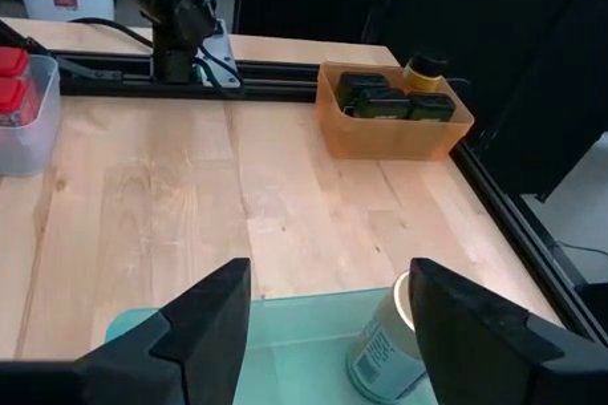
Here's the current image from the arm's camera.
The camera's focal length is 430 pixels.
the teal tray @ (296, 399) lateral offset from the jaws: 0.2 inches left
fingertip approach distance the teal tray: 6.4 inches
Vertical end effector aim correction toward the teal tray (wrist cam): Down
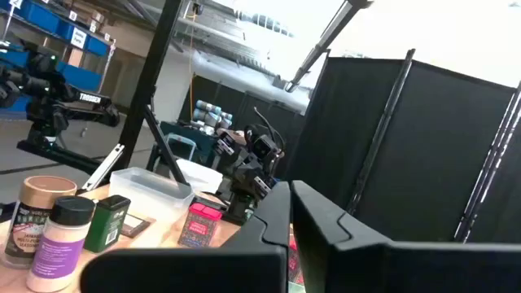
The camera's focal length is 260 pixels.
the jar @ (60, 247) lateral offset from the jaws: 10.1 inches left
fingertip approach distance the jar @ (60, 247): 6.3 inches
Vertical end effector aim correction toward the jar @ (60, 247) (wrist cam): Down
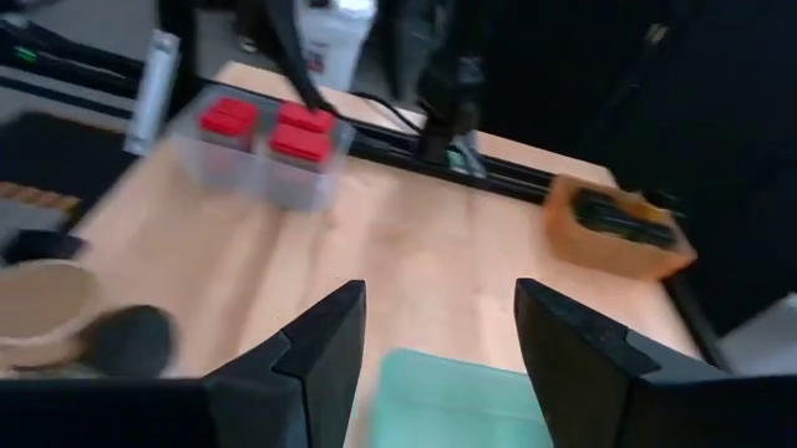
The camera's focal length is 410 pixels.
the teal tray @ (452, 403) lateral offset from the jaws: 1.4 inches right
fingertip approach distance the teal tray: 7.5 inches
Vertical end effector aim correction toward the teal tray (wrist cam): Down
